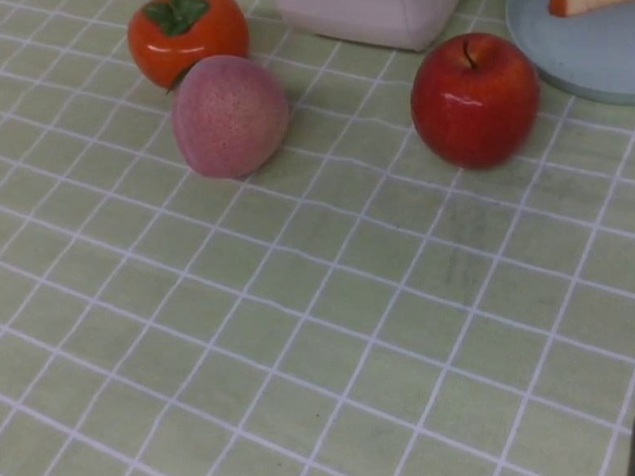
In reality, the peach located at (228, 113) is 7.7 cm wide.
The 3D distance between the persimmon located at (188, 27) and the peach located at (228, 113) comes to 11.0 cm.
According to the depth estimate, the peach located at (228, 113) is 47.7 cm from the camera.
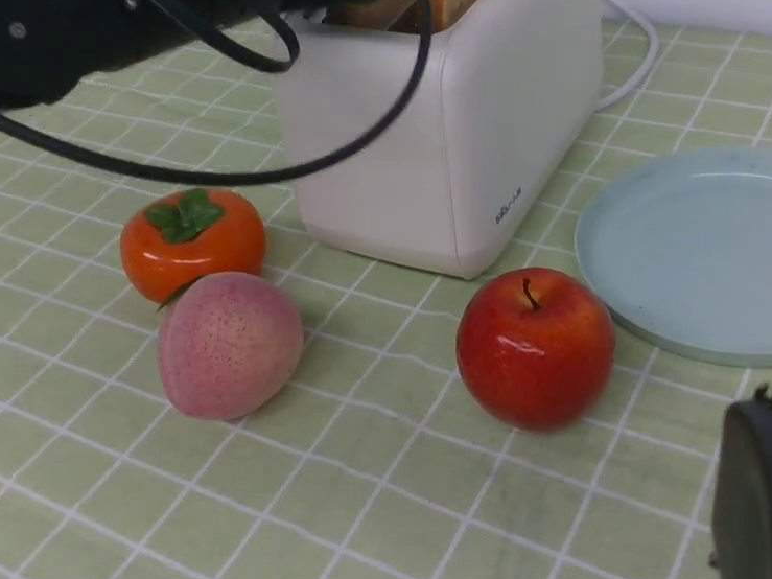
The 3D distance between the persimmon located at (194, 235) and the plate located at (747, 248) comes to 33.5 cm.
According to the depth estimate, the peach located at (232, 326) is 49.2 cm from the camera.
